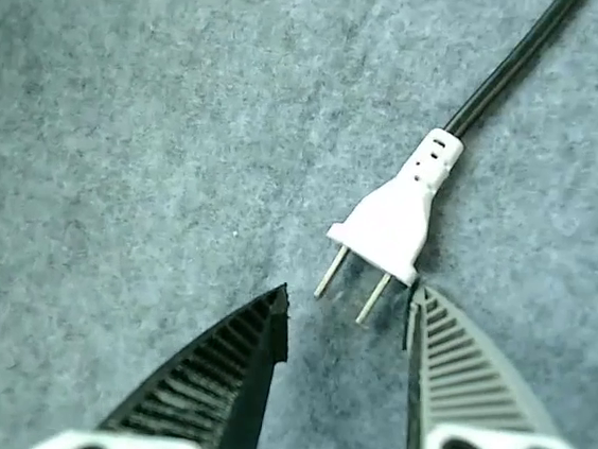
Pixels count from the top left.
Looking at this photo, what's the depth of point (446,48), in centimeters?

Roughly 13.1 centimeters.

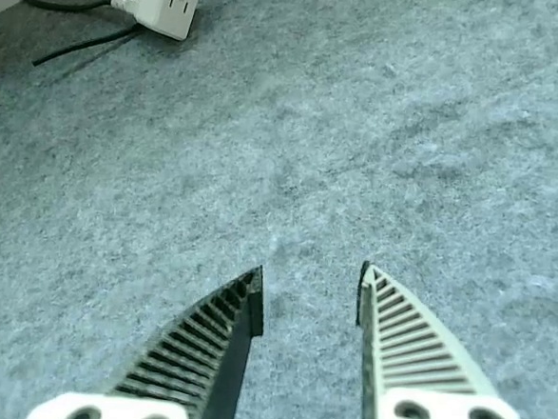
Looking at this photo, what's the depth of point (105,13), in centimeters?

Roughly 32.4 centimeters.

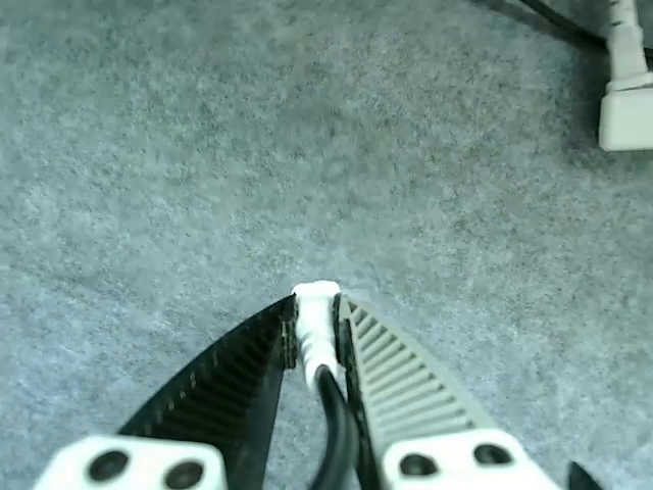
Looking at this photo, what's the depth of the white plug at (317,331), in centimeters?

Roughly 12.7 centimeters.

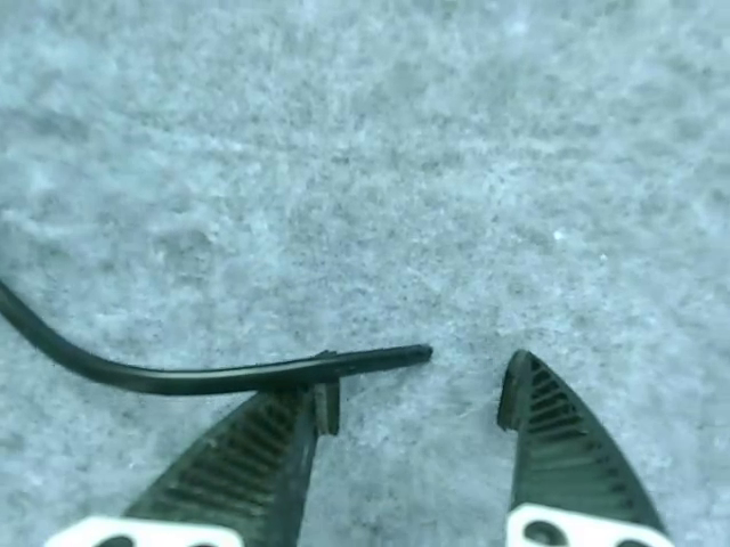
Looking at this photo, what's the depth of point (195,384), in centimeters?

Roughly 11.3 centimeters.

